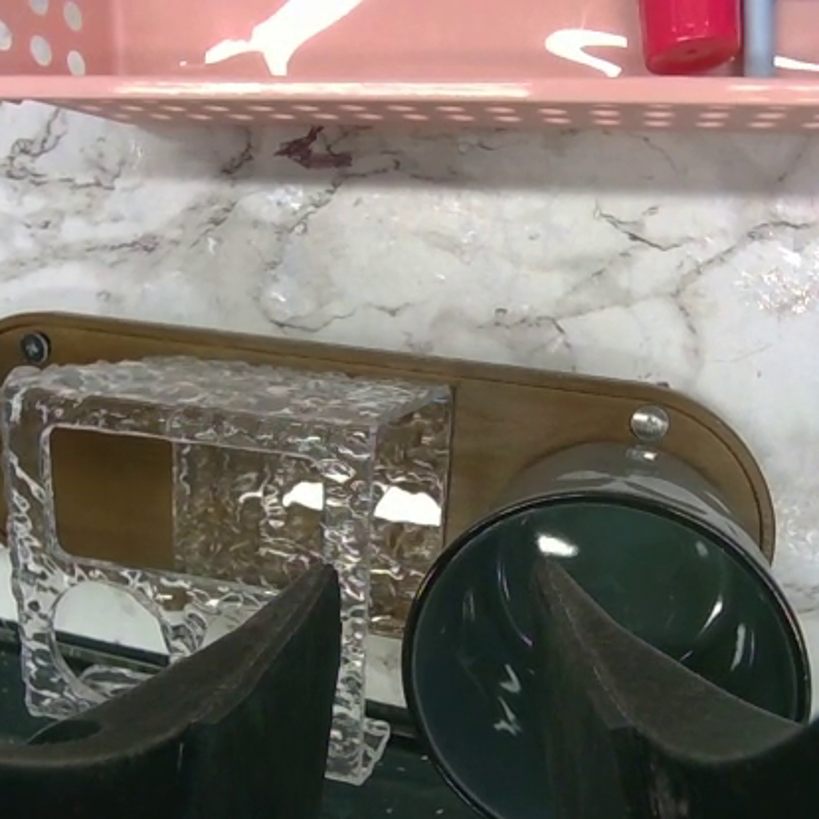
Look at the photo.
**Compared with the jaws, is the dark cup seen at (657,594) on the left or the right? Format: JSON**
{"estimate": "right"}

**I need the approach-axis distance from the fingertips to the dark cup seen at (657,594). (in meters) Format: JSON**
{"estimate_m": 0.05}

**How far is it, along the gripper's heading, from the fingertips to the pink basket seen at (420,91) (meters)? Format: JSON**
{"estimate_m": 0.11}

